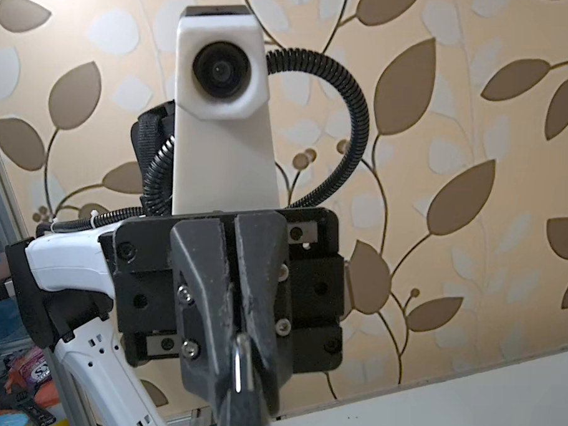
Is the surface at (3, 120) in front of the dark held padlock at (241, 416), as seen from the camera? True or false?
False

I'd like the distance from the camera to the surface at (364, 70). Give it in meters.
Approximately 0.712m.

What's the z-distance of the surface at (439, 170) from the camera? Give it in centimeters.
It's roughly 76.1cm from the lens.

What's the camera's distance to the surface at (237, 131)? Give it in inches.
6.9in.

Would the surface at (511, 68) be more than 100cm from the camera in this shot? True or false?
False

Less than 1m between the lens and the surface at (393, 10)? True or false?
True

